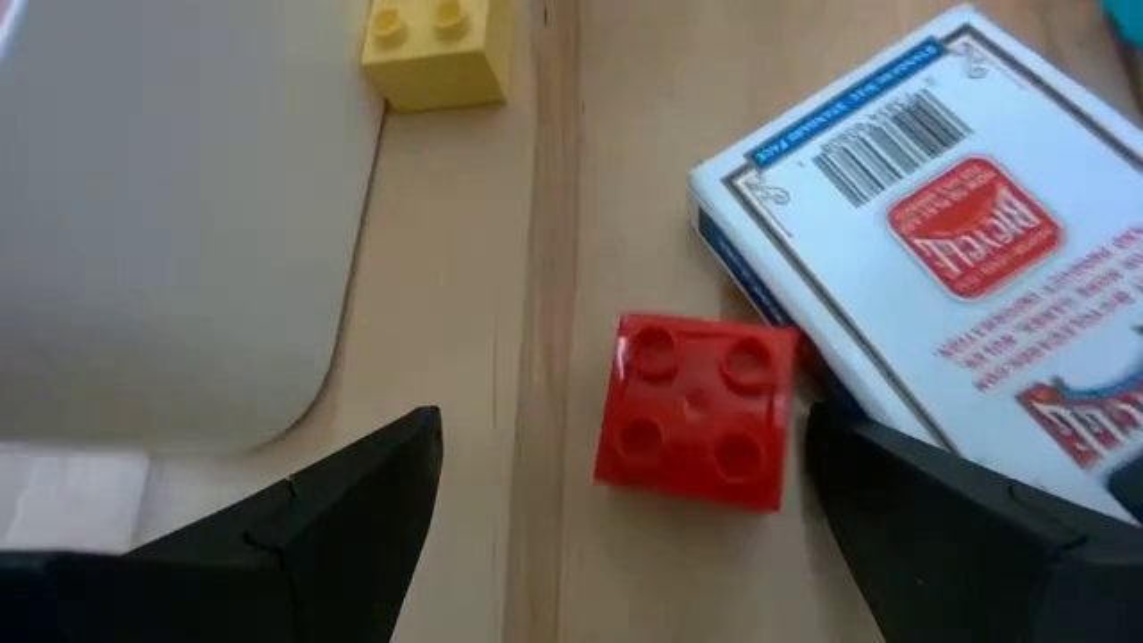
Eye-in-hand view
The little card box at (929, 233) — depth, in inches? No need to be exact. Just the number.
4
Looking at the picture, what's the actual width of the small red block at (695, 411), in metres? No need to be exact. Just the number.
0.03
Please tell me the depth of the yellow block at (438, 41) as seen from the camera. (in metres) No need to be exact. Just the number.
0.14
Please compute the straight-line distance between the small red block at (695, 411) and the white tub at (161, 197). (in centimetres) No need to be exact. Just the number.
10
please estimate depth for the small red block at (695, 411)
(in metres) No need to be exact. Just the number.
0.10
